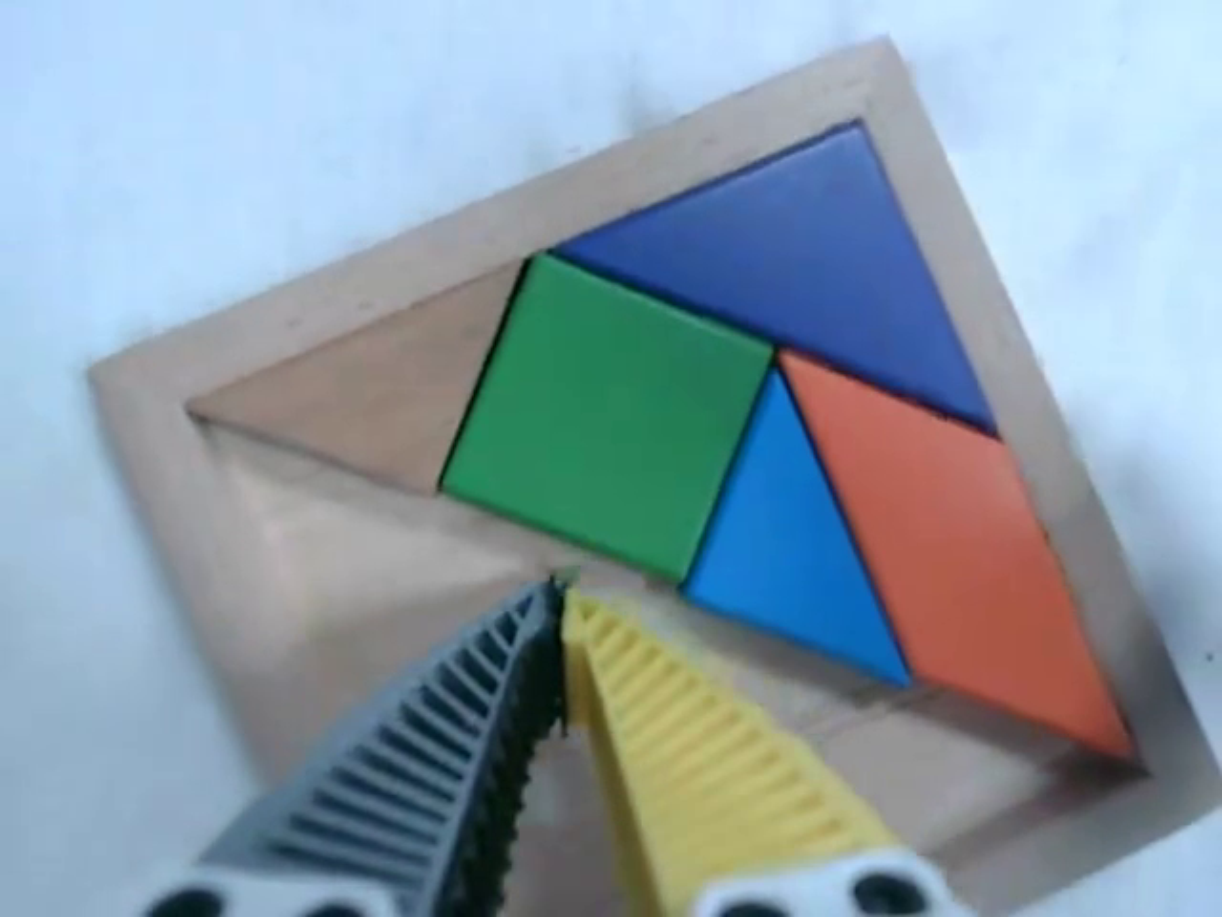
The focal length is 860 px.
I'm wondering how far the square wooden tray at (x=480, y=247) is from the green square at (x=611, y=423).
Estimated: 0.031 m.
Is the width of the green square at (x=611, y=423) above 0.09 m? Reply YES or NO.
NO
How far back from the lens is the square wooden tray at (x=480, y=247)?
Approximately 0.121 m.
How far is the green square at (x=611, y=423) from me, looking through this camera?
I'd estimate 0.119 m.
